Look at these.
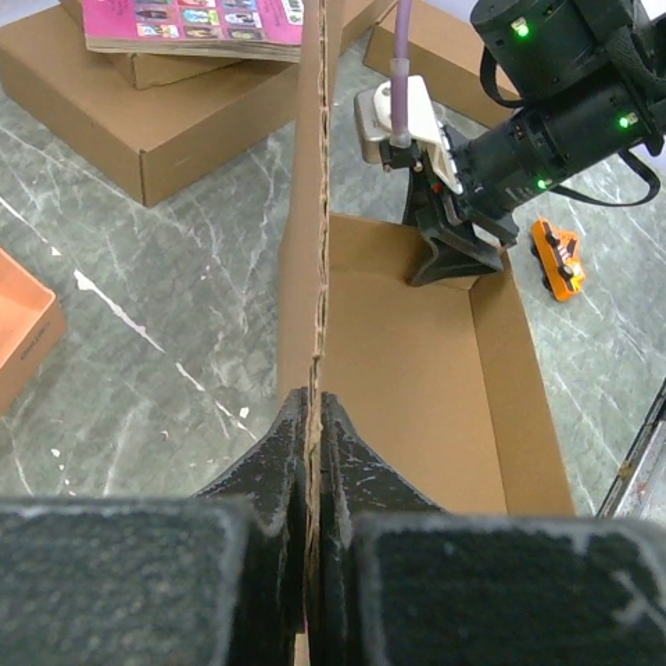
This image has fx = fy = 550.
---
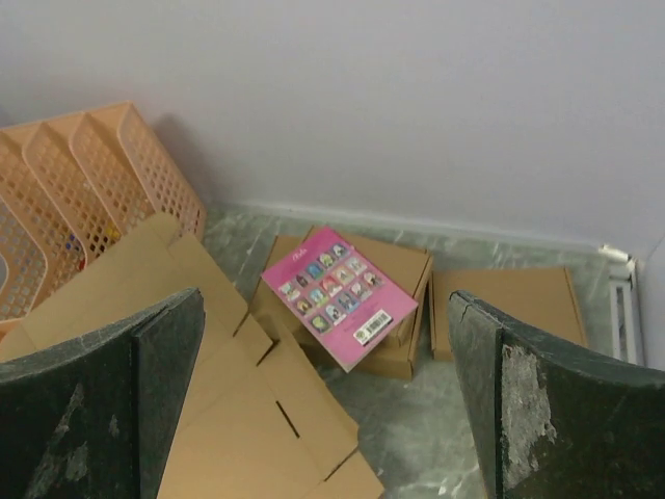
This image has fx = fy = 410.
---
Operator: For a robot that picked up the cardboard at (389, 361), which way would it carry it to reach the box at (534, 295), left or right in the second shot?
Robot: Right.
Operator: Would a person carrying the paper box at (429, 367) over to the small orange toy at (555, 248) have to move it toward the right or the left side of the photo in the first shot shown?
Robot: Right.
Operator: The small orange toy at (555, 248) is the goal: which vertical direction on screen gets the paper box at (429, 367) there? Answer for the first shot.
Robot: Up.
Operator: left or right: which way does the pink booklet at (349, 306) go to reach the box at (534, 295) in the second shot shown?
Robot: Right.
